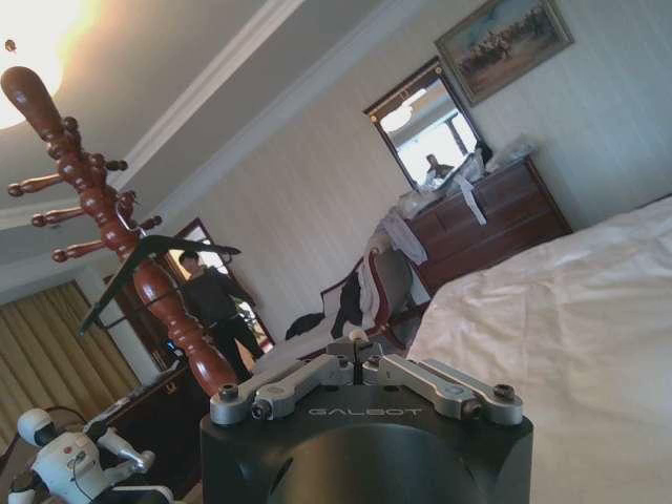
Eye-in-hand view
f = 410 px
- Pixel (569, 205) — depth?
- 322.1 cm.
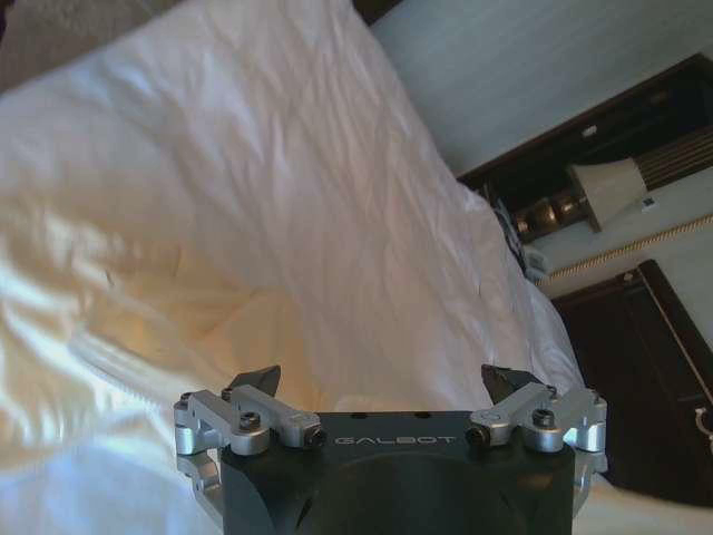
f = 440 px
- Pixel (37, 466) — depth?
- 25.5 cm.
